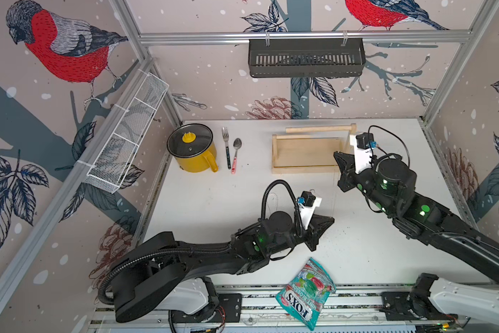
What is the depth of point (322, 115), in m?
1.26
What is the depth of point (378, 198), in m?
0.56
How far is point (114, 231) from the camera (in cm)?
84.5
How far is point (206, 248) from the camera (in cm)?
52.2
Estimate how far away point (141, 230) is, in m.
0.95
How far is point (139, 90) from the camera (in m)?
0.87
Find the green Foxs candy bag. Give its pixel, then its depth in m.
(314, 278), 0.761 m
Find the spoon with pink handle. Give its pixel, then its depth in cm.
(237, 143), 113.0 cm
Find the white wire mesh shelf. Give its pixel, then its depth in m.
(108, 173), 0.733 m
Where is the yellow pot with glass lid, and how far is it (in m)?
(194, 147), 0.976 m
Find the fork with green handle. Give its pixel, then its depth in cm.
(224, 130), 117.8 cm
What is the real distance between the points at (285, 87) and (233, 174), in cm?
43.5
